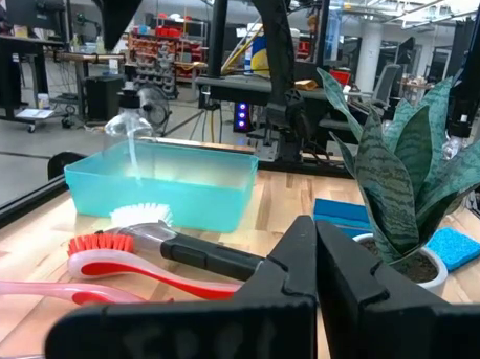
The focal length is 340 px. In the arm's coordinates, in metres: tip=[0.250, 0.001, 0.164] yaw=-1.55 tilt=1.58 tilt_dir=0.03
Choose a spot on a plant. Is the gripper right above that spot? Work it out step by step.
Plant: pixel (415, 185)
Going straight down, the gripper lands: below the picture
Error right in the picture ≈ 0.109 m
Error up in the picture ≈ 0.185 m
Picture right, in the arm's axes = (cos(yaw), sin(yaw)) = (cos(-1.55), sin(-1.55)) = (0.021, -1.000)
Picture up, in the arm's axes = (-sin(yaw), cos(yaw)) = (1.000, 0.021)
Move = error right × picture right + error up × picture up = 0.109 × (0.021, -1.000) + 0.185 × (1.000, 0.021) = (0.187, -0.105) m
New position = tip + move = (0.250, 0.001) + (0.187, -0.105) = (0.437, -0.104) m
Distance to move = √(0.187² + (-0.105)²) = 0.214 m
Lined up (within 0.02 m)? 0.214 ≥ 0.02, so no
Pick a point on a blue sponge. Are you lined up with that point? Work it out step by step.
Blue sponge: pixel (457, 249)
Going straight down, the gripper lands: below the picture
Error right in the picture ≈ 0.247 m
Error up in the picture ≈ 0.316 m
Picture right, in the arm's axes = (cos(yaw), sin(yaw)) = (cos(-1.55), sin(-1.55)) = (0.021, -1.000)
Picture up, in the arm's axes = (-sin(yaw), cos(yaw)) = (1.000, 0.021)
Move = error right × picture right + error up × picture up = 0.247 × (0.021, -1.000) + 0.316 × (1.000, 0.021) = (0.321, -0.240) m
New position = tip + move = (0.250, 0.001) + (0.321, -0.240) = (0.571, -0.239) m
Distance to move = √(0.321² + (-0.240)²) = 0.401 m
Lined up (within 0.02 m)? 0.401 ≥ 0.02, so no
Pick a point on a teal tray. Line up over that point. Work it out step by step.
Teal tray: pixel (194, 184)
Going straight down, the gripper lands: below the picture
Error right in the picture ≈ -0.124 m
Error up in the picture ≈ 0.327 m
Picture right, in the arm's axes = (cos(yaw), sin(yaw)) = (cos(-1.55), sin(-1.55)) = (0.021, -1.000)
Picture up, in the arm's axes = (-sin(yaw), cos(yaw)) = (1.000, 0.021)
Move = error right × picture right + error up × picture up = -0.124 × (0.021, -1.000) + 0.327 × (1.000, 0.021) = (0.324, 0.131) m
New position = tip + move = (0.250, 0.001) + (0.324, 0.131) = (0.574, 0.132) m
Distance to move = √(0.324² + 0.131²) = 0.349 m
Lined up before moving (within 0.02 m)? 0.349 ≥ 0.02, so no
